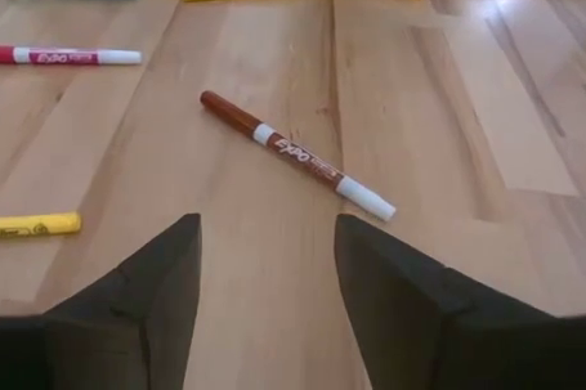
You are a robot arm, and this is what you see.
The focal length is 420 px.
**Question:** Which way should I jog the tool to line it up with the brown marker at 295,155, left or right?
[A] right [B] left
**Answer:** [A] right

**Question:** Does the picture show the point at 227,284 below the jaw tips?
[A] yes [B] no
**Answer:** [A] yes

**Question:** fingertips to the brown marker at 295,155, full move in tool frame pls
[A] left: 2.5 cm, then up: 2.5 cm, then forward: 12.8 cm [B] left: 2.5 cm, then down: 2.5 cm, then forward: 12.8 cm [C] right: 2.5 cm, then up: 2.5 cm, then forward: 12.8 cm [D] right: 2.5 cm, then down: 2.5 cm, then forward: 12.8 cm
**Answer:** [D] right: 2.5 cm, then down: 2.5 cm, then forward: 12.8 cm

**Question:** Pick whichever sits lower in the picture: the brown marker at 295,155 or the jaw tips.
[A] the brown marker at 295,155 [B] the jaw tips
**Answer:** [B] the jaw tips

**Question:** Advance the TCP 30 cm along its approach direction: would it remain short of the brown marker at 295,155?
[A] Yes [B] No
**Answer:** [B] No

